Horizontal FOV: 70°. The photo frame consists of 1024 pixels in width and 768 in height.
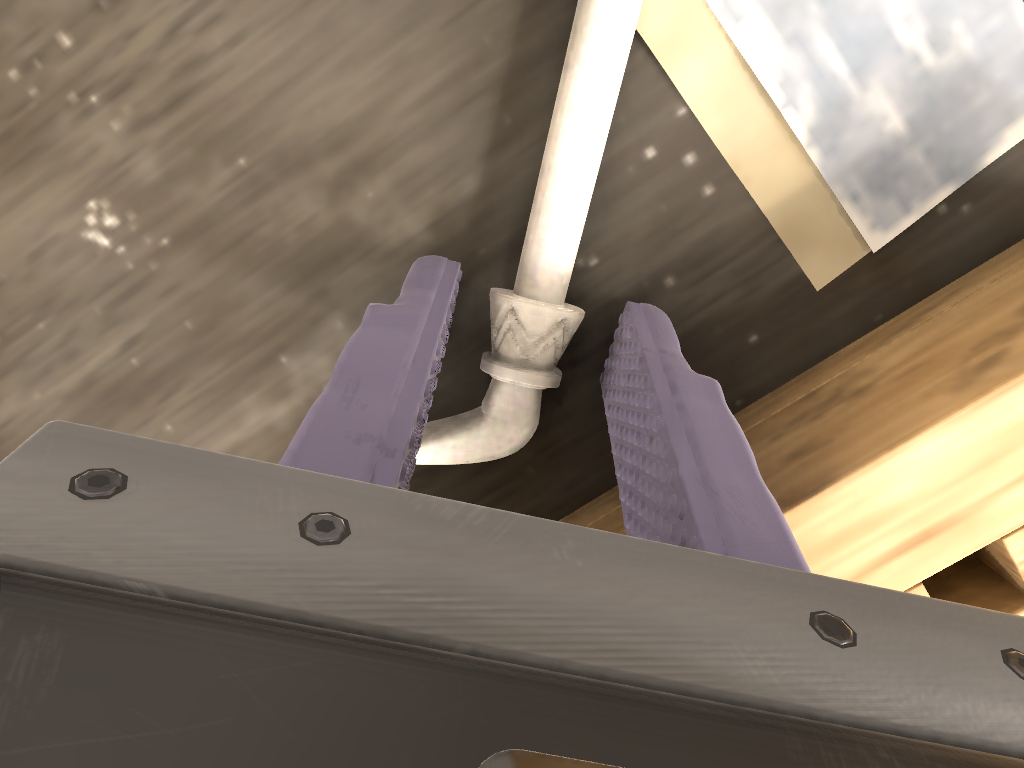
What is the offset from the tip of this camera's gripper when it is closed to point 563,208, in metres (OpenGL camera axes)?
(0.006, 0.025, 0.018)

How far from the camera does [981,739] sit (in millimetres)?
64

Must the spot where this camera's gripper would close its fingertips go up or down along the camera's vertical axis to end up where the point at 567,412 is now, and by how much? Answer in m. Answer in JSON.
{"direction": "down", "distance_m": 0.023}

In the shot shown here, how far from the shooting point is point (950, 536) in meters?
0.15

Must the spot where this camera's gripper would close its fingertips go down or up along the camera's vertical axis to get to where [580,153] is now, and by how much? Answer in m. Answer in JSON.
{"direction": "up", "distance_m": 0.037}

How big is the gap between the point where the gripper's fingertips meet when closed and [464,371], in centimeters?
2.3

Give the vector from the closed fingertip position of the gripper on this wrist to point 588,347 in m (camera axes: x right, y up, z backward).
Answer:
(0.015, -0.006, -0.006)

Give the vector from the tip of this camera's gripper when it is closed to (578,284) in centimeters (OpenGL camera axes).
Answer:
(1.2, 1.0, -0.2)

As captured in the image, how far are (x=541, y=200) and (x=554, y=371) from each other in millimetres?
41

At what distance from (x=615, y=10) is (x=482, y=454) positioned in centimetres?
10.4

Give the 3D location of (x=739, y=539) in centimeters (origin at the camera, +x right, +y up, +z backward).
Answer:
(3.1, -2.1, -10.0)

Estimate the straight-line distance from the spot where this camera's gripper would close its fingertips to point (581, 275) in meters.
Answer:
0.02

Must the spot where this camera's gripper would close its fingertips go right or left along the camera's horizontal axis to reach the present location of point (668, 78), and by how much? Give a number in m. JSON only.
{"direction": "right", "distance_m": 0.032}

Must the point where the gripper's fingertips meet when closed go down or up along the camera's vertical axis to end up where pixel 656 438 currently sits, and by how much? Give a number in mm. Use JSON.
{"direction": "down", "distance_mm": 25}

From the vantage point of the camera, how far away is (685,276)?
18.7 cm

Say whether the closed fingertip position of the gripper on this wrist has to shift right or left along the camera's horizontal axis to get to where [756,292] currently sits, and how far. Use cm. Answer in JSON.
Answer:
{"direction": "right", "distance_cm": 5.7}

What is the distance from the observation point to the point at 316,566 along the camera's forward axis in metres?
0.06

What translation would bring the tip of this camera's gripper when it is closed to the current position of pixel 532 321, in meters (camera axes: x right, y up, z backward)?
(-0.001, -0.001, 0.015)

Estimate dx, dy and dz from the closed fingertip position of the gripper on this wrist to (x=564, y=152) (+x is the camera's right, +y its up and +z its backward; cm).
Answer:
(0.6, 3.7, 2.1)
